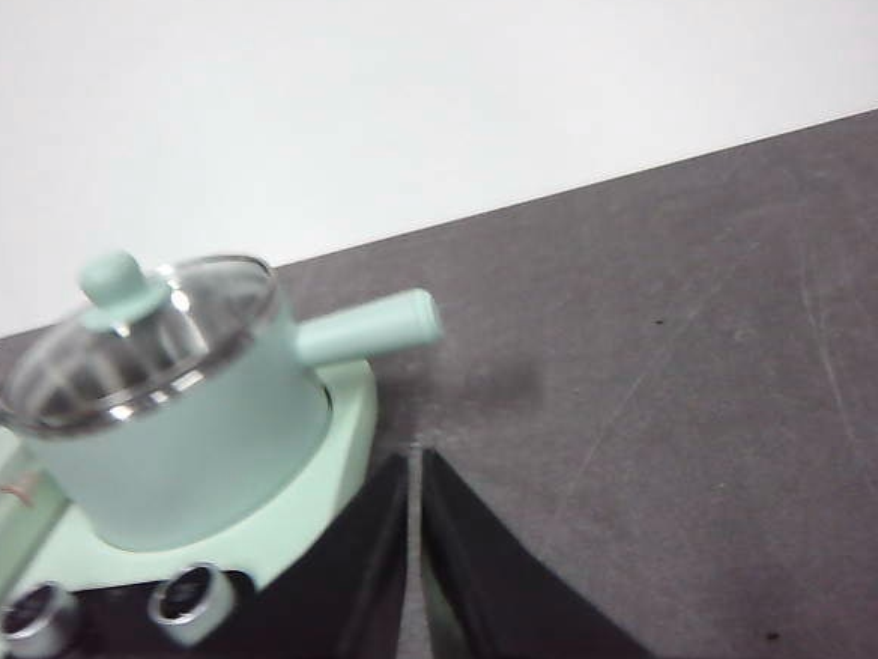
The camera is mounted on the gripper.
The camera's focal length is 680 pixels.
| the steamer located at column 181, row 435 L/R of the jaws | left |
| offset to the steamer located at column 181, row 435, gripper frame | 112 mm to the left, then 103 mm down, then 182 mm forward |
